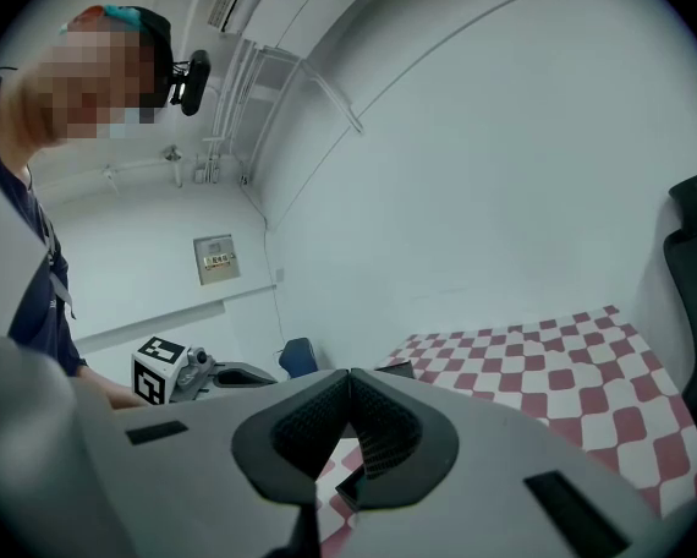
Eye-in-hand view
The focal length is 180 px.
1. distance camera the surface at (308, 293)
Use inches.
72.1
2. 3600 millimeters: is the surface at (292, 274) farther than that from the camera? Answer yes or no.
No
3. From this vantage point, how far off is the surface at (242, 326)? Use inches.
76.2
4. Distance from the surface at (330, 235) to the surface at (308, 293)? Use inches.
27.4
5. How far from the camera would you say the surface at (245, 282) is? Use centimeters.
206.3
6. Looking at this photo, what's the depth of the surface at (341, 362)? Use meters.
1.674
